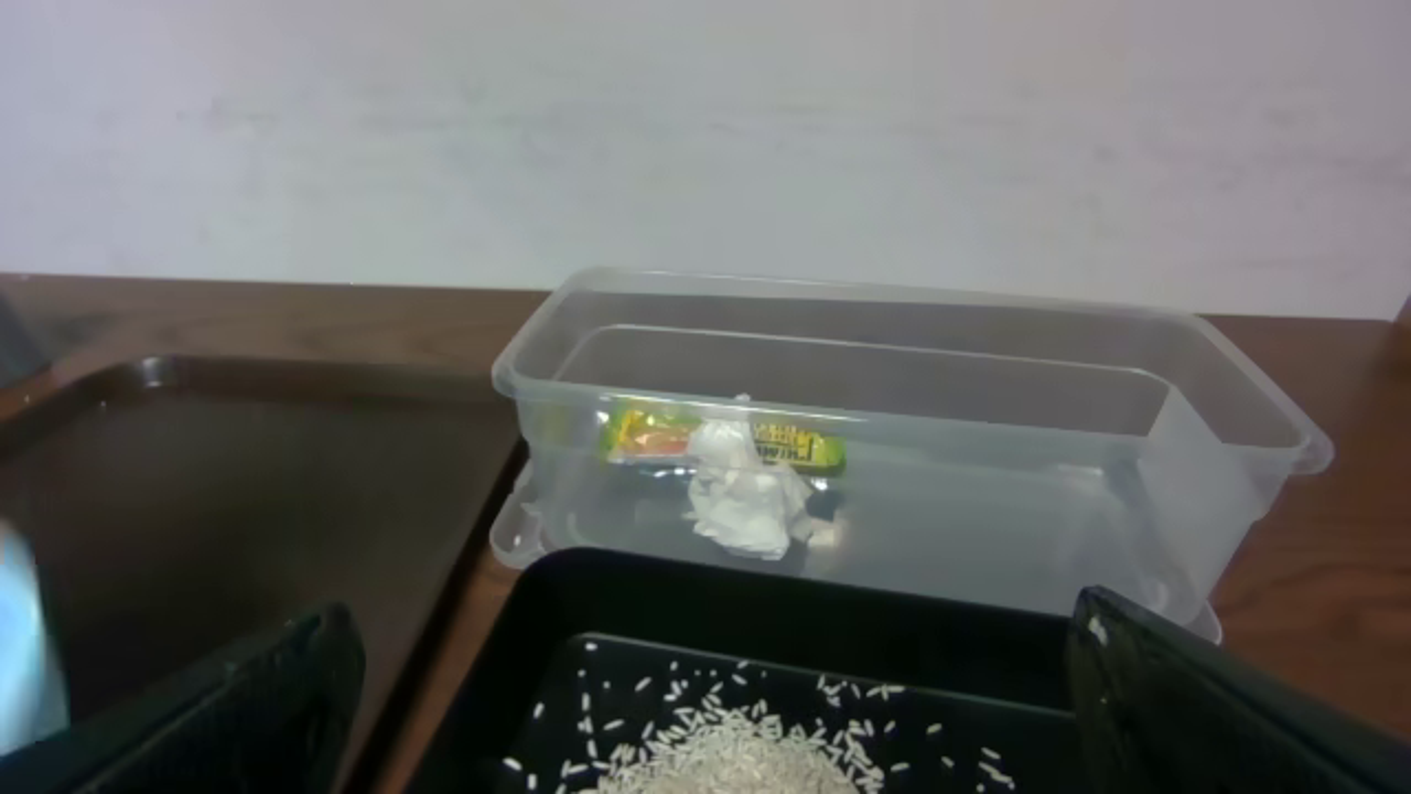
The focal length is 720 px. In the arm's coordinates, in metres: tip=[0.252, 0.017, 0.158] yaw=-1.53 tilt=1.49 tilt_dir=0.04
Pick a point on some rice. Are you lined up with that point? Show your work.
Rice: pixel (750, 748)
Spot straight below the gripper: below the image
Gap right in the image ≈ 0.017 m
Gap up in the image ≈ 0.094 m
Image right, in the arm's axes = (cos(yaw), sin(yaw)) = (cos(-1.53), sin(-1.53)) = (0.041, -0.999)
Image up, in the arm's axes = (-sin(yaw), cos(yaw)) = (0.999, 0.041)
Move = gap right × image right + gap up × image up = 0.017 × (0.041, -0.999) + 0.094 × (0.999, 0.041) = (0.095, -0.013) m
Target = tip + move = (0.252, 0.017) + (0.095, -0.013) = (0.347, 0.004) m
Distance to move = √(0.095² + (-0.013)²) = 0.096 m
Lined up (within 0.02 m)? 0.096 ≥ 0.02, so no
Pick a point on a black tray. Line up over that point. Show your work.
Black tray: pixel (660, 607)
Spot straight below the gripper: below the image
Gap right in the image ≈ -0.017 m
Gap up in the image ≈ 0.143 m
Image right, in the arm's axes = (cos(yaw), sin(yaw)) = (cos(-1.53), sin(-1.53)) = (0.041, -0.999)
Image up, in the arm's axes = (-sin(yaw), cos(yaw)) = (0.999, 0.041)
Move = gap right × image right + gap up × image up = -0.017 × (0.041, -0.999) + 0.143 × (0.999, 0.041) = (0.142, 0.023) m
Target = tip + move = (0.252, 0.017) + (0.142, 0.023) = (0.394, 0.040) m
Distance to move = √(0.142² + 0.023²) = 0.144 m
Lined up to begin with (within 0.02 m)? 0.144 ≥ 0.02, so no
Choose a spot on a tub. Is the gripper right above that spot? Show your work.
Tub: pixel (1235, 420)
Spot straight below the gripper: below the image
Gap right in the image ≈ 0.219 m
Gap up in the image ≈ 0.184 m
Image right, in the arm's axes = (cos(yaw), sin(yaw)) = (cos(-1.53), sin(-1.53)) = (0.041, -0.999)
Image up, in the arm's axes = (-sin(yaw), cos(yaw)) = (0.999, 0.041)
Move = gap right × image right + gap up × image up = 0.219 × (0.041, -0.999) + 0.184 × (0.999, 0.041) = (0.193, -0.211) m
Target = tip + move = (0.252, 0.017) + (0.193, -0.211) = (0.445, -0.194) m
Distance to move = √(0.193² + (-0.211)²) = 0.286 m
Lined up (within 0.02 m)? 0.286 ≥ 0.02, so no
